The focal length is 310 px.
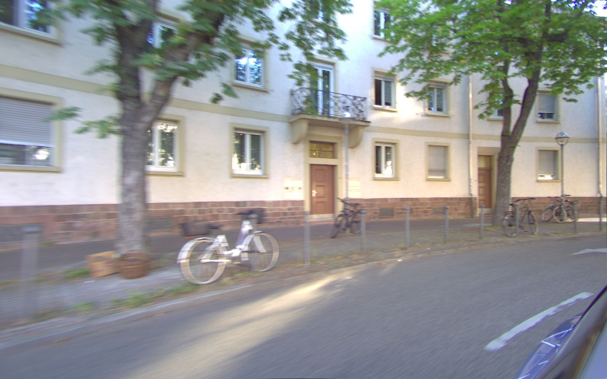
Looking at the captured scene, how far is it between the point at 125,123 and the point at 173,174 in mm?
3968

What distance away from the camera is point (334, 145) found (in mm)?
13020

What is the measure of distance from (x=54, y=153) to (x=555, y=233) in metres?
14.4

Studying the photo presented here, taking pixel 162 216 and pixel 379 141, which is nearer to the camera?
pixel 162 216

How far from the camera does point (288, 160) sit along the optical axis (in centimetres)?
1178

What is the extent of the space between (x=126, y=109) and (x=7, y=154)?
4036 mm

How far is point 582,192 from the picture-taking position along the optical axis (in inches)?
654

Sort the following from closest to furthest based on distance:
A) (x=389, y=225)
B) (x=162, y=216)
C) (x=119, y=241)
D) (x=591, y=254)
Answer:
(x=119, y=241) → (x=591, y=254) → (x=162, y=216) → (x=389, y=225)

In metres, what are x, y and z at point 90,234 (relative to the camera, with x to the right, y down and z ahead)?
(-5.37, 1.21, 8.06)

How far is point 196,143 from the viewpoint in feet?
32.5

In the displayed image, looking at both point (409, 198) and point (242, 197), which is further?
point (409, 198)

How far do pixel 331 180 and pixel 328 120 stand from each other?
247cm

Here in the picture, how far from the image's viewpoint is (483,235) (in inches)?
373

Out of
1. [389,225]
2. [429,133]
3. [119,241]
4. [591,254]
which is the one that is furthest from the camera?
[429,133]

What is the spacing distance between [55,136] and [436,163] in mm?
14575

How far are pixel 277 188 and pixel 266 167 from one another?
2.75ft

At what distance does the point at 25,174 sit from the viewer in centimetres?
729

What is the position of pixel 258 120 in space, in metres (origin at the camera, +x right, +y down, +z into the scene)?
(-1.46, -2.23, 11.12)

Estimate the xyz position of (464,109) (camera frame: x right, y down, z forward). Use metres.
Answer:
(8.12, -3.59, 15.39)

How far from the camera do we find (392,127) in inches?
553

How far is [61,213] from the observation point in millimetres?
7697

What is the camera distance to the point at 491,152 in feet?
54.0

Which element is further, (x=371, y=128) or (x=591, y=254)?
(x=371, y=128)
